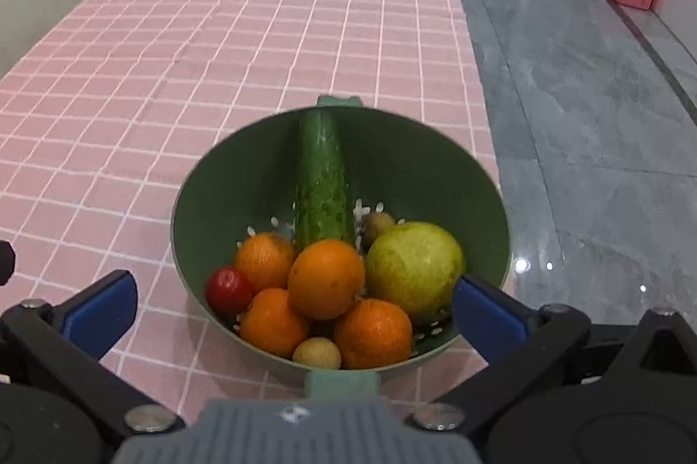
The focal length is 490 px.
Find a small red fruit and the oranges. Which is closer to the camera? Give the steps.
Small red fruit: pixel (228, 289), depth ≈ 27.8 cm
Oranges: pixel (326, 279), depth ≈ 25.2 cm
Compare the depths: 25.2 < 27.8
Closer: oranges
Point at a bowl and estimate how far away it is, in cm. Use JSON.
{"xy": [487, 236], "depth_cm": 28.0}
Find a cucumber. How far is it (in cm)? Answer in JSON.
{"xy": [323, 184], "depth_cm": 31.2}
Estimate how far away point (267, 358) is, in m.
0.218
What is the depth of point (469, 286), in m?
0.122
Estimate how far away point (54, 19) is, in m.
0.723
